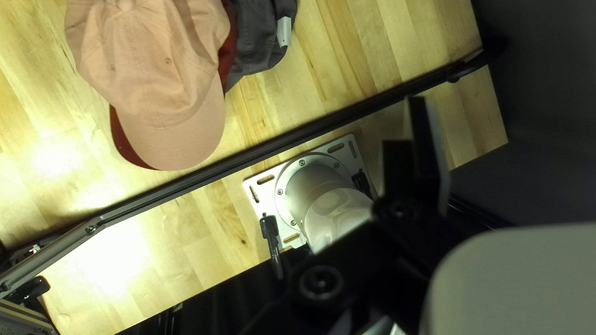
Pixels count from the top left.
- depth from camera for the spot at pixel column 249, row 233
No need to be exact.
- Depth: 77cm.
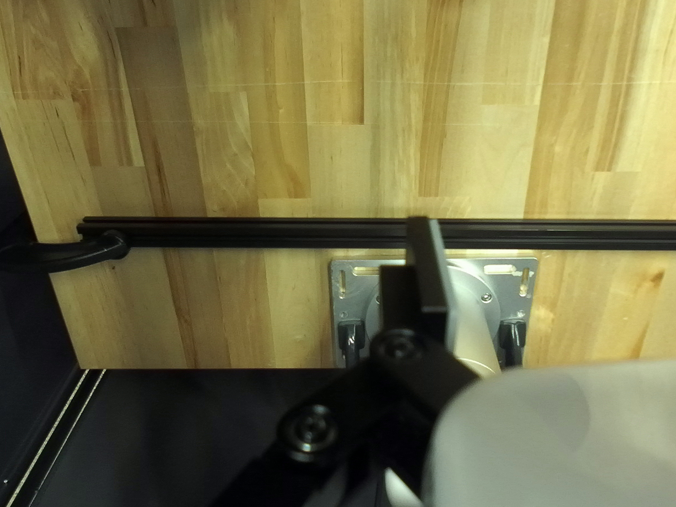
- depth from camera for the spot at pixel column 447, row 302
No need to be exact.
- Depth: 11cm.
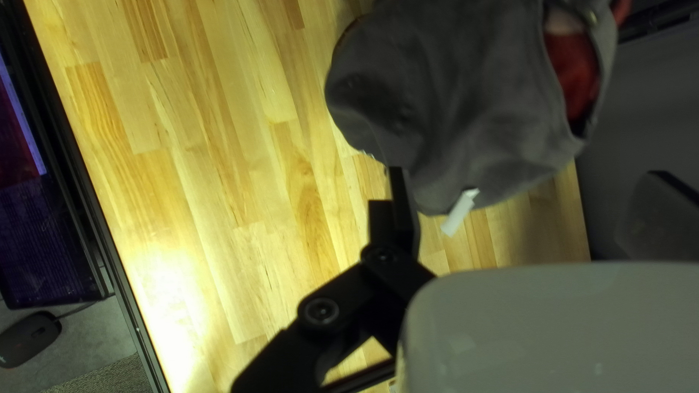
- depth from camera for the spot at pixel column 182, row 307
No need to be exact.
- Depth: 54cm.
